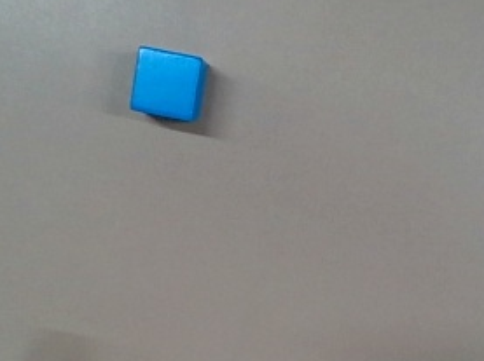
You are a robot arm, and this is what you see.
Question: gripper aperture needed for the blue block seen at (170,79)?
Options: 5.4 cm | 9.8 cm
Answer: 5.4 cm

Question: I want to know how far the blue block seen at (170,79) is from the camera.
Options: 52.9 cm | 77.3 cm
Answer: 52.9 cm

